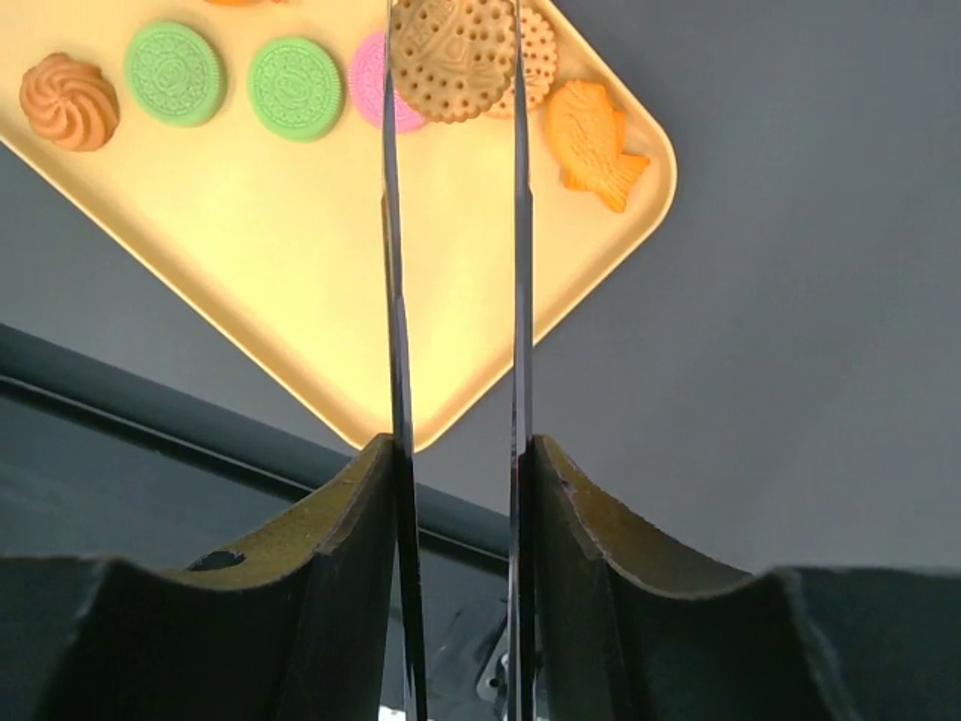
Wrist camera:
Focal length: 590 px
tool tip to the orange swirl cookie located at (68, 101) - 26 centimeters
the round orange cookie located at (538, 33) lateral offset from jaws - right: 3 centimeters
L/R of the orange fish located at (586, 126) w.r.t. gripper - right
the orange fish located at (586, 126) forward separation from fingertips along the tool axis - 17 centimeters
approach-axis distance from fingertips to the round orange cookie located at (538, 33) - 20 centimeters
